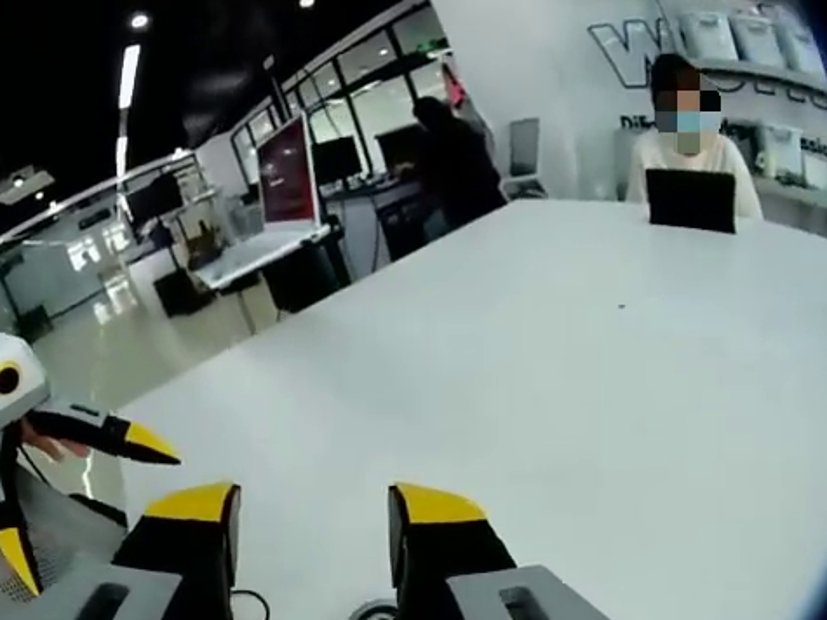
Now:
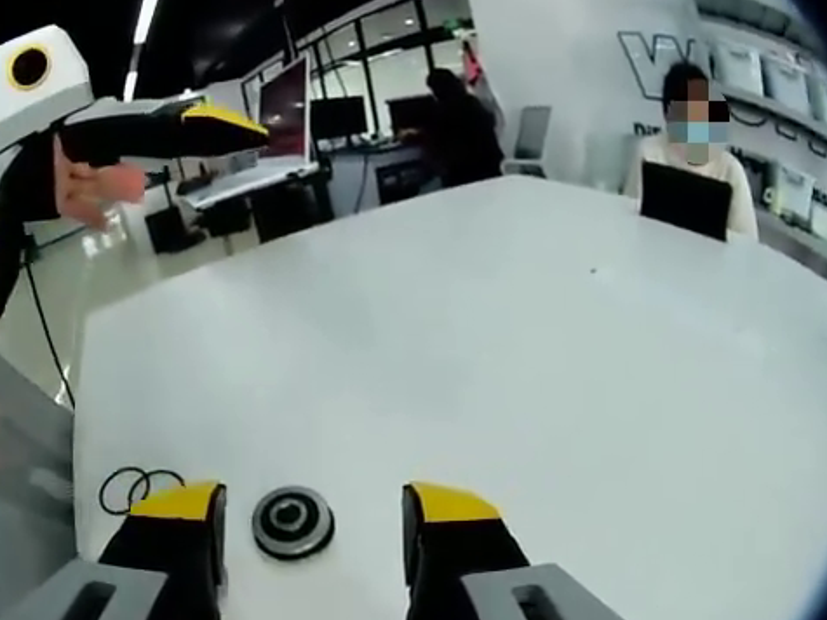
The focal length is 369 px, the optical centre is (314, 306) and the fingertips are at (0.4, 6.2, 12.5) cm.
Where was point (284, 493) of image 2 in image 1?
[371, 608]
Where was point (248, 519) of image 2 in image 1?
out of view
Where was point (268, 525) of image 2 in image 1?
out of view
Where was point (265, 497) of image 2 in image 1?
[353, 612]
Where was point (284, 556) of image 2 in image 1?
out of view
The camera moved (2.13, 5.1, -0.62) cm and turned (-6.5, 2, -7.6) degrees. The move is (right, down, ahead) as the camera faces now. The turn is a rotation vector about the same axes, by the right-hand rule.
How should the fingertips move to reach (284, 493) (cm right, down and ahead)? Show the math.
In image 1: (371, 608)
Lens distortion: too large to triangulate
Estimated depth ≈ 18.2 cm
Right of the camera ≈ -1.6 cm
Down from the camera ≈ 10.2 cm
From the fingertips = (right, down, depth) - fingertips = (-1.6, 10.2, 18.2) - (0.4, 6.2, 12.5) = (-2.0, 4.0, 5.7) cm
Is that point where the fingertips would close? no
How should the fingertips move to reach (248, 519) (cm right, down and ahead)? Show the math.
In image 1: out of view, so can't triangulate
Estimated depth ≈ 18.8 cm
Right of the camera ≈ -3.9 cm
Down from the camera ≈ 12.5 cm
From the fingertips = (right, down, depth) - fingertips = (-3.9, 12.5, 18.8) - (0.4, 6.2, 12.5) = (-4.3, 6.3, 6.3) cm
Is that point where the fingertips would close? no
